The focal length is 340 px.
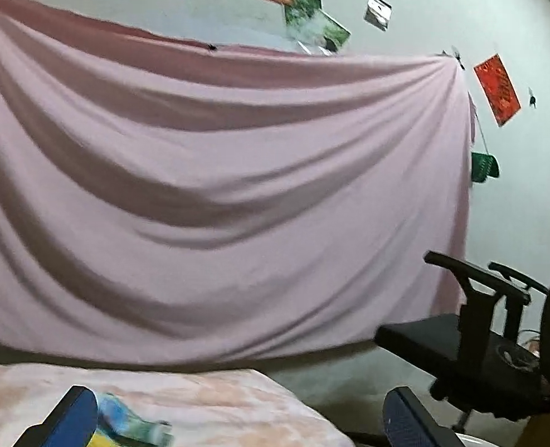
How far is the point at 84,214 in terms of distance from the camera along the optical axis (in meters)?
0.803

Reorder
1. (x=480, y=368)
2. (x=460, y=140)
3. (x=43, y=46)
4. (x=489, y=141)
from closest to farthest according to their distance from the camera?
(x=480, y=368), (x=43, y=46), (x=460, y=140), (x=489, y=141)

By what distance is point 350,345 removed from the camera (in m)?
1.209

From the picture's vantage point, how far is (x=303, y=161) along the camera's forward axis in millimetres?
1007

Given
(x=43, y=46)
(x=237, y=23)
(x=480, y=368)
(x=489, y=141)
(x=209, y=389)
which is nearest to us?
(x=209, y=389)

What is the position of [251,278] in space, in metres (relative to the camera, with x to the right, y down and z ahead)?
(-0.067, 0.160, 0.977)

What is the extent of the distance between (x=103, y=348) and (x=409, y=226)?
1.071 m

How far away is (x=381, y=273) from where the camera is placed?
3.761ft

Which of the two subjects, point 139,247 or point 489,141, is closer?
point 139,247

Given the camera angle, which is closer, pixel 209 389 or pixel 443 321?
pixel 209 389

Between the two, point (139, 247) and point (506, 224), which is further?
point (506, 224)

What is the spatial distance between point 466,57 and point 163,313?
5.493 ft

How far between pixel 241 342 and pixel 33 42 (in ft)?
3.623

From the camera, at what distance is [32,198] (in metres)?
0.723

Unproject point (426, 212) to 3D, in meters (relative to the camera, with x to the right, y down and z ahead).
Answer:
(0.566, -0.063, 1.203)

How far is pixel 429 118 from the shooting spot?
1.183 meters

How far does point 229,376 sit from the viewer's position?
0.331m

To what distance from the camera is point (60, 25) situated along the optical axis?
0.721 metres

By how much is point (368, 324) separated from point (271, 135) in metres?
0.718

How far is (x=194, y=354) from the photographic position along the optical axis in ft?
3.014

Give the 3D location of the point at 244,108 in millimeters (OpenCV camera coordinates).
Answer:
(-79, -337, 954)

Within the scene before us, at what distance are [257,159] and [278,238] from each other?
244mm

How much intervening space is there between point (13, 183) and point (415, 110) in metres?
1.319
